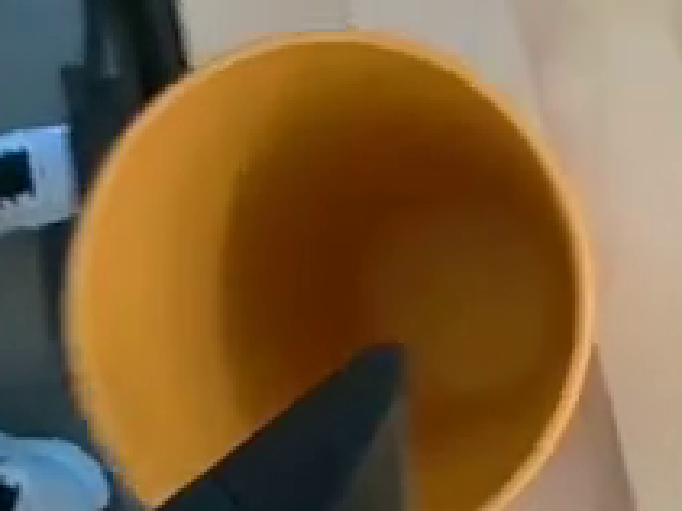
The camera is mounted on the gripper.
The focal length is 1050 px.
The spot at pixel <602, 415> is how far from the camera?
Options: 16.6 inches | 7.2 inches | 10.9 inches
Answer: 10.9 inches
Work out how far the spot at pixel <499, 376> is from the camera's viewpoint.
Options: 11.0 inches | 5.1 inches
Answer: 11.0 inches
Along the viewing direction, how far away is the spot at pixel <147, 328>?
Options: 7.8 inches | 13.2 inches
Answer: 7.8 inches
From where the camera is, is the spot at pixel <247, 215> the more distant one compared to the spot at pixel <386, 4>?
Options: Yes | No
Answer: No
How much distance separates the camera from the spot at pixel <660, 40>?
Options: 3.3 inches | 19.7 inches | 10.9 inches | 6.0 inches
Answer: 10.9 inches
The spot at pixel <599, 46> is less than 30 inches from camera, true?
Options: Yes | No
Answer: Yes
